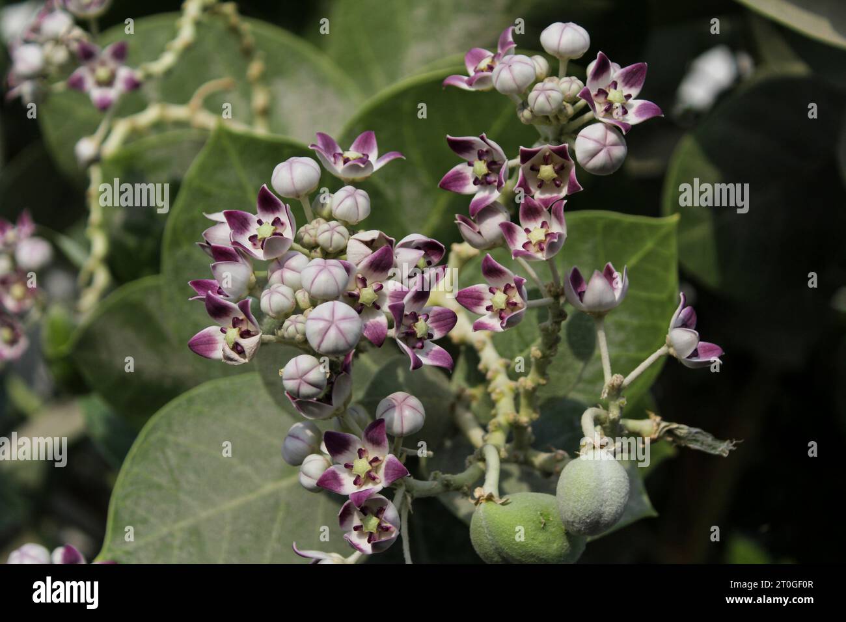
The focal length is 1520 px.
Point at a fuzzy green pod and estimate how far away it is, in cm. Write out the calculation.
Location: (523, 531)
Edges: (470, 524), (584, 540)
Size in pixels = √((584 − 470)² + (540 − 524)²) = 115 px
Physical size ≈ 3.5 cm
Distance from the camera = focal length × physical size / size in pixels = 1520 × 3.5 / 115 = 46.3 cm
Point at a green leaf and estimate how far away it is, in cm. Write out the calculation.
Location: (205, 67)
Edges: (41, 105), (340, 72)
Size in pixels = √((340 − 41)² + (105 − 72)²) = 301 px
Physical size ≈ 13.3 cm
Distance from the camera = focal length × physical size / size in pixels = 1520 × 13.3 / 301 = 67.2 cm
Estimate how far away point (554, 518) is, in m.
0.468
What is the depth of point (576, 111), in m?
0.482
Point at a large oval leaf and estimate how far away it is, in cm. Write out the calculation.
Location: (216, 485)
Edges: (114, 490), (338, 497)
Size in pixels = √((338 − 114)² + (497 − 490)²) = 224 px
Physical size ≈ 8.0 cm
Distance from the camera = focal length × physical size / size in pixels = 1520 × 8.0 / 224 = 54.3 cm
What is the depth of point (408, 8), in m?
0.680
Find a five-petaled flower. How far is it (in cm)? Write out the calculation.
Location: (423, 323)
Edges: (420, 274), (425, 364)
Size in pixels = √((425 − 420)² + (364 − 274)²) = 90 px
Physical size ≈ 2.8 cm
Distance from the camera = focal length × physical size / size in pixels = 1520 × 2.8 / 90 = 47.3 cm
